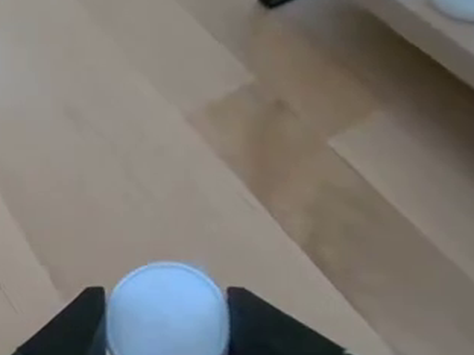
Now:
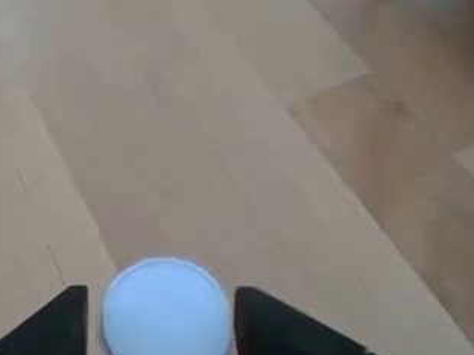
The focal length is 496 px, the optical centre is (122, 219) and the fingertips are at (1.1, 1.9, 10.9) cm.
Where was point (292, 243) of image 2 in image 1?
[196, 235]
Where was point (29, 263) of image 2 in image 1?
out of view
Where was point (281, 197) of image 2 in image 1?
[185, 197]
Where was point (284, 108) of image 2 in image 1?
[183, 118]
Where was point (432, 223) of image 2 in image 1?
[311, 203]
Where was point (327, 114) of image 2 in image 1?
[220, 119]
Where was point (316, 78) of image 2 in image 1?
[209, 87]
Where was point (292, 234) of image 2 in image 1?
[196, 227]
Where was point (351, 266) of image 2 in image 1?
[246, 247]
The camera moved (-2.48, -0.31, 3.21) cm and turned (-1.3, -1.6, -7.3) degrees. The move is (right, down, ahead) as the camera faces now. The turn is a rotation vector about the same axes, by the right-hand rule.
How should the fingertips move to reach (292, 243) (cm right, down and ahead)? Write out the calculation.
In image 1: (196, 235)
Lens distortion: small
Corrected for the turn = (196, 235) rotated by (1.3, 1.6, 7.3) degrees = (208, 234)
Parallax in x = 208 − 292 = -84 px
Pixels from centre = 208 − 122 = 86 px
Depth = (focal length × move right − pixels from centre × move ahead) / parallax = (496 × (-2.48) − 86 × 3.21) / (-84) = (-1230.08 − 276.06) / (-84) = -1506.14 / (-84) = 17.9 cm
Right of the camera = (x − centre x) × depth / focal length = (292 − 122) × 17.9 / 496 = 6.1 cm
Down from the camera = (y − centre y) × depth / focal length = (243 − 219) × 17.9 / 496 = 0.9 cm
From the fingertips = (right, down, depth) − fingertips = (6.1, 0.9, 17.9) − (1.1, 1.9, 10.9) = (5.0, -1.0, 7.0) cm
If I closed now, would that point be between the fingertips? no
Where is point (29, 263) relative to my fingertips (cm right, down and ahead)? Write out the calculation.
In image 1: out of view, so can't triangulate
Estimated depth ≈ 17.0 cm
Right of the camera = (x − centre x) × depth / focal length = (29 − 122) × 17.0 / 496 = -3.2 cm
Down from the camera = (y − centre y) × depth / focal length = (263 − 219) × 17.0 / 496 = 1.5 cm
From the fingertips = (right, down, depth) − fingertips = (-3.2, 1.5, 17.0) − (1.1, 1.9, 10.9) = (-4.3, -0.4, 6.1) cm
If I closed now, would that point be between the fingertips? no
